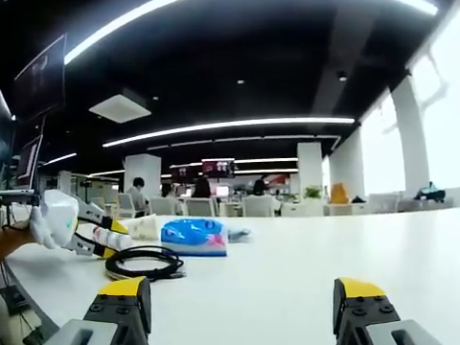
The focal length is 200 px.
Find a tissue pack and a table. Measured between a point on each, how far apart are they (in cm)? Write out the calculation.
Tissue pack: pixel (194, 236), depth ≈ 40.1 cm
Table: pixel (315, 264), depth ≈ 30.4 cm
Difference across the image ≈ 22.0 cm
Depth difference = 40.1 - 30.4 = 9.7 cm
Total distance = √(difference across the image² + depth difference²) = √(22.0² + 9.7²) = 24.0 cm
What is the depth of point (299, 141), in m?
4.955
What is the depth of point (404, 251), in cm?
27.8
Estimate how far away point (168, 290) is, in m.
0.217
